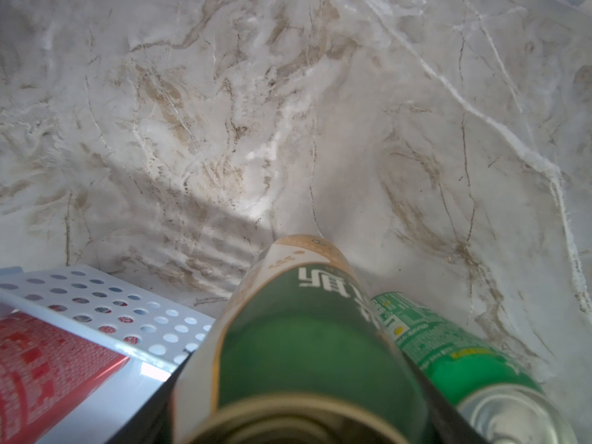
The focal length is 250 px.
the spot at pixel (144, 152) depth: 20.8 cm
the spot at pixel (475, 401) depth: 9.7 cm
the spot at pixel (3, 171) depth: 20.7 cm
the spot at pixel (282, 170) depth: 20.8 cm
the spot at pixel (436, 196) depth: 20.9 cm
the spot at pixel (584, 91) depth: 20.9 cm
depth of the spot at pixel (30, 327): 13.1 cm
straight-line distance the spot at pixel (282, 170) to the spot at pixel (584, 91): 26.5 cm
